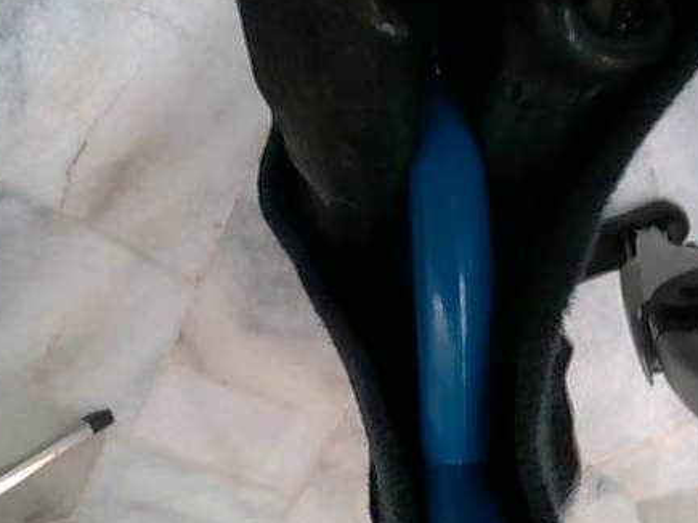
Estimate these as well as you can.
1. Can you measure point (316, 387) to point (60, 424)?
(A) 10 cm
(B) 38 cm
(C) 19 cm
B
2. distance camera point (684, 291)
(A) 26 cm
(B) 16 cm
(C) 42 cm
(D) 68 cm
C
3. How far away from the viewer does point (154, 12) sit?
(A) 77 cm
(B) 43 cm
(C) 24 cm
A
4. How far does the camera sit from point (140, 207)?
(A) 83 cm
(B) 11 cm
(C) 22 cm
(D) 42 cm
A
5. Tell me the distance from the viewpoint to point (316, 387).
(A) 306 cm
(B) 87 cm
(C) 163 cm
B
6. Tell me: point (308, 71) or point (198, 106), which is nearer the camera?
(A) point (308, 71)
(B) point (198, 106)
A
